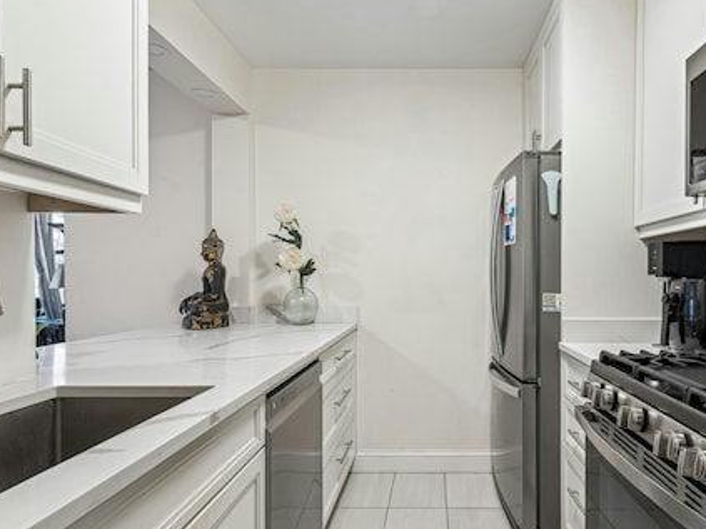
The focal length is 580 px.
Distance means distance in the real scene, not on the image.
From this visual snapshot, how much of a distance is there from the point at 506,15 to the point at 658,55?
2.87ft

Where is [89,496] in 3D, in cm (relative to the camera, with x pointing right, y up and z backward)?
(-32, -28, -73)

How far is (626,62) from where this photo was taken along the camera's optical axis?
8.09ft

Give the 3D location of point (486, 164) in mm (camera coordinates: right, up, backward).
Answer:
(823, 613, -3519)

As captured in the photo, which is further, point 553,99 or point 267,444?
point 553,99

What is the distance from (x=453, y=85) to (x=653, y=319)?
189cm

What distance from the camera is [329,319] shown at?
357 centimetres

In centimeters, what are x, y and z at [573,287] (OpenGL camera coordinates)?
(96, -10, -244)

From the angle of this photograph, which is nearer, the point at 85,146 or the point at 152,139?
the point at 85,146

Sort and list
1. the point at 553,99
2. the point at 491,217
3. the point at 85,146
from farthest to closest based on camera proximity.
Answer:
the point at 491,217, the point at 553,99, the point at 85,146

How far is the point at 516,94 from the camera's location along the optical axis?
3.51 m

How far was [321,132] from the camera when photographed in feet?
12.0

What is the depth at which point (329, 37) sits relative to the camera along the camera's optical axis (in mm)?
3175

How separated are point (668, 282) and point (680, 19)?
0.94m

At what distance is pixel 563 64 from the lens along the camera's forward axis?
2.51 m

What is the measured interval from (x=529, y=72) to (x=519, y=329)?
1615 mm

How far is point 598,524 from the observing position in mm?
1531

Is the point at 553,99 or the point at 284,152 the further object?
the point at 284,152

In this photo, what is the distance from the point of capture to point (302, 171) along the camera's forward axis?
12.0 ft

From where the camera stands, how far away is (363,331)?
3.59 meters

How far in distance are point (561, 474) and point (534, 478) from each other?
11 cm

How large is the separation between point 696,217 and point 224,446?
162 centimetres

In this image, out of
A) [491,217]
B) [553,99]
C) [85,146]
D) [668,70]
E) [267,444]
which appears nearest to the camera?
[85,146]
